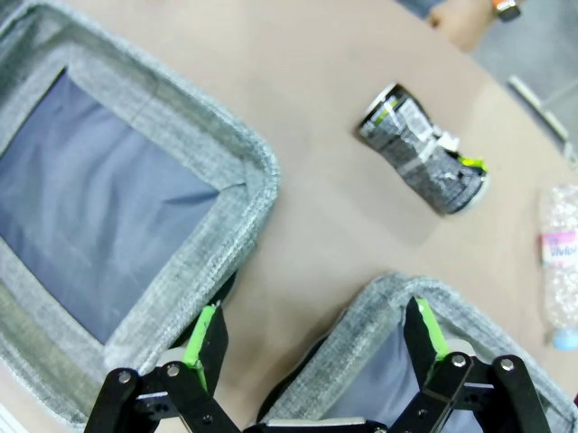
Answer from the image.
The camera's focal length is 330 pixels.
I want to know how far pixel x=202, y=41 is from the camera. Give it in millimetres.
=> 263
What is the range offset of pixel x=172, y=125 behind pixel x=301, y=412 (millimetres)?
=> 65
If I drew a straight line from pixel x=540, y=305 to pixel x=541, y=55, how long would it be (millimetres)?
=> 1729
